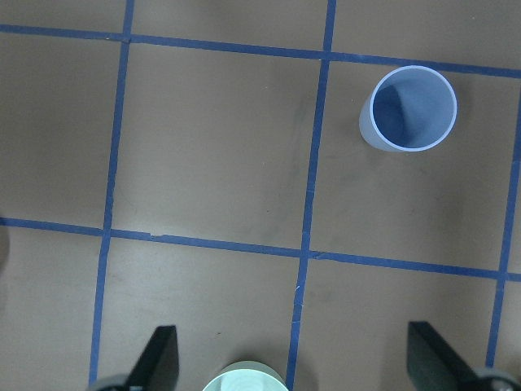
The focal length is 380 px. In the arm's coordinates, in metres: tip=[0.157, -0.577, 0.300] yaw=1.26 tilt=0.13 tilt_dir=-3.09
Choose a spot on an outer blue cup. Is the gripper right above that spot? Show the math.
Outer blue cup: pixel (408, 116)
Spot straight below the gripper: (284, 249)
Gap right in the image ~ 0.144 m
Gap up in the image ~ 0.153 m
Image right, in the arm's axes = (cos(yaw), sin(yaw)) = (cos(1.26), sin(1.26)) = (0.306, 0.952)
Image up, in the arm's axes = (-sin(yaw), cos(yaw)) = (-0.952, 0.306)
Move = gap right * image right + gap up * image up = 0.144 * (0.306, 0.952) + 0.153 * (-0.952, 0.306) = (-0.102, 0.184) m
New position = tip + move = (0.157, -0.577) + (-0.102, 0.184) = (0.055, -0.393) m
Distance to move = sqrt((-0.102)**2 + 0.184**2) = 0.210 m
Lined up (within 0.02 m)? 0.210 >= 0.02, so no
